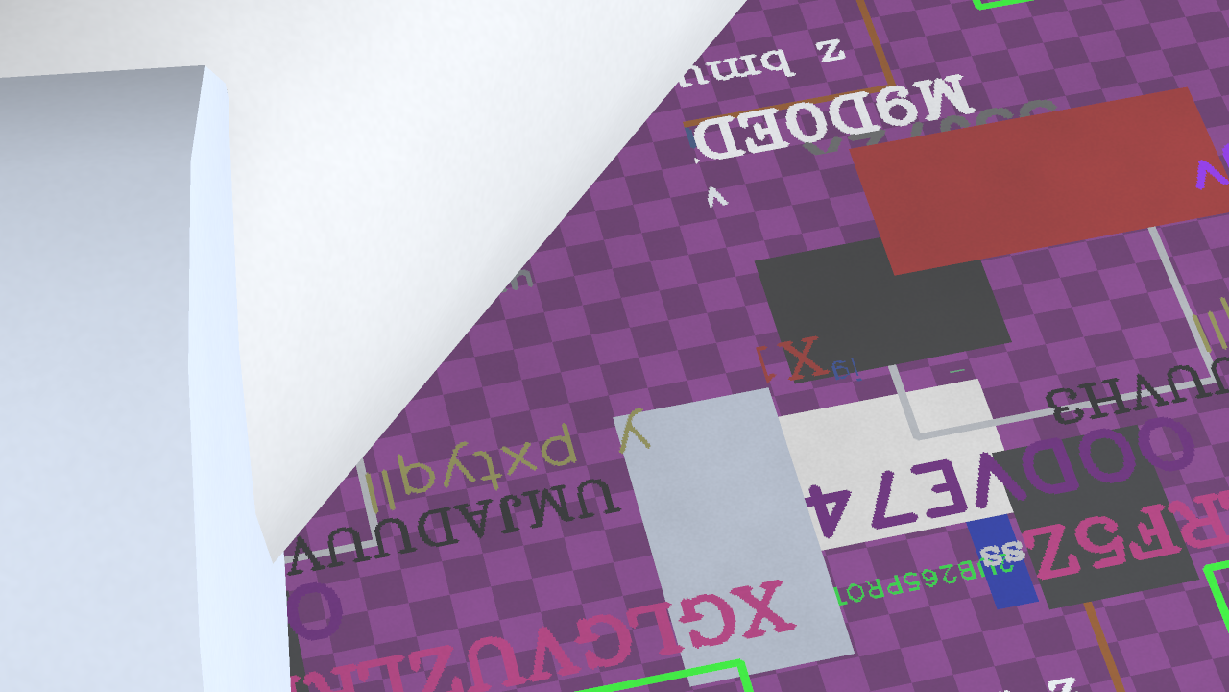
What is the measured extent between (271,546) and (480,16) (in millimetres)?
52

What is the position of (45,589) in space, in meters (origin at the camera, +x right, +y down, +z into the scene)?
(-0.039, 0.017, 0.249)

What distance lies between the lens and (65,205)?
26.2 centimetres

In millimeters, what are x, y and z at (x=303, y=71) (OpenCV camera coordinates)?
(-27, -24, 311)

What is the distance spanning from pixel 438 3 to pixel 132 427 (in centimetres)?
8.4

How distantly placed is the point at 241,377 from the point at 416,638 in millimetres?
510

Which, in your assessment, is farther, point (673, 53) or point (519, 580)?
point (519, 580)

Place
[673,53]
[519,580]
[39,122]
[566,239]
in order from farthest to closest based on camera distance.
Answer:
[566,239] > [519,580] > [673,53] > [39,122]

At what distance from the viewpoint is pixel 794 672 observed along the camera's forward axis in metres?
0.797

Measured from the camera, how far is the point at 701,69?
35.93 inches

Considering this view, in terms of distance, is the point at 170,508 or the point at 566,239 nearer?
the point at 170,508

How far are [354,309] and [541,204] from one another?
37 mm

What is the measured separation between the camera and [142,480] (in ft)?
0.823

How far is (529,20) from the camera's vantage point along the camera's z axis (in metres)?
0.333

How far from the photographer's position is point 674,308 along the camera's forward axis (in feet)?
2.833

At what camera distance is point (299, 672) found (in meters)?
0.800

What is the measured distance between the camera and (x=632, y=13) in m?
0.351

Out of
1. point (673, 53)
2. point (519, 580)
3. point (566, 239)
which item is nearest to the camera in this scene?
point (673, 53)

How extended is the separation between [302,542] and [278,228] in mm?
522

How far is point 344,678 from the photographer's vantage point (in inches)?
31.44

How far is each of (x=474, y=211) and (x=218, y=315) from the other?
0.175ft

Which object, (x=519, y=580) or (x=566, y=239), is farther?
(x=566, y=239)

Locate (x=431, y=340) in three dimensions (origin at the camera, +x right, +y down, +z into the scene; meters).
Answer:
(-0.017, 0.000, 0.333)
